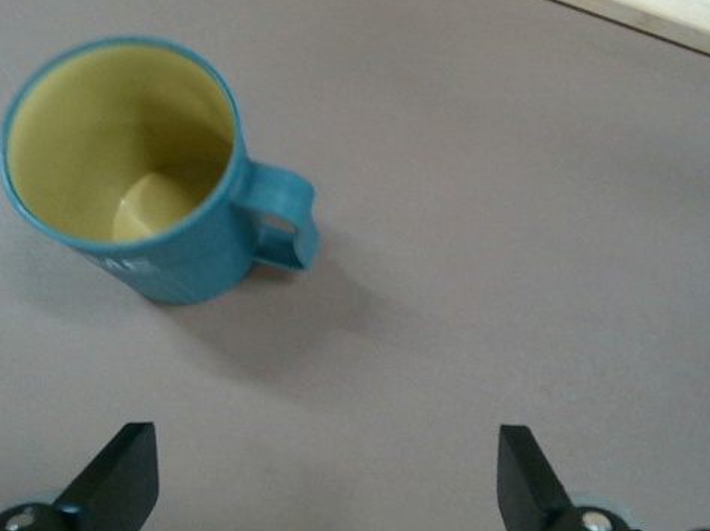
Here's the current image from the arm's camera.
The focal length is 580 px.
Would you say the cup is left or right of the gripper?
left
